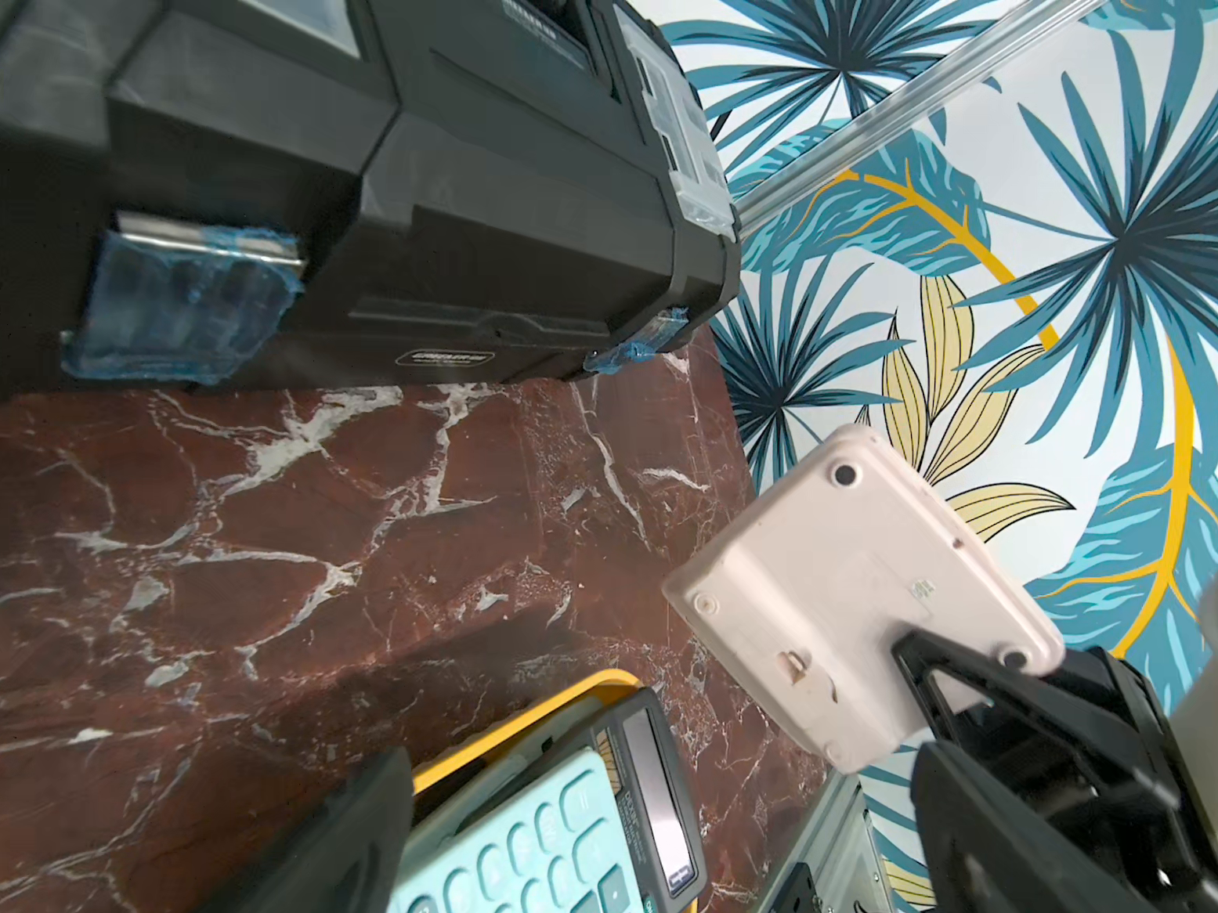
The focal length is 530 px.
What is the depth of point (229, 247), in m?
0.147
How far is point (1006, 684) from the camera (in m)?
0.196
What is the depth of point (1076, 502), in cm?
58.5
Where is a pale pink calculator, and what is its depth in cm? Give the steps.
Pixel: (847, 594)
Edge pixels: (763, 710), (969, 527)
Apparent span = sqrt((969 - 763)^2 + (710 - 527)^2) = 276 px
Real span ≈ 12.0 cm
Distance from the camera = focal length * real span / apparent span = 530 * 12.0 / 276 = 23.0 cm
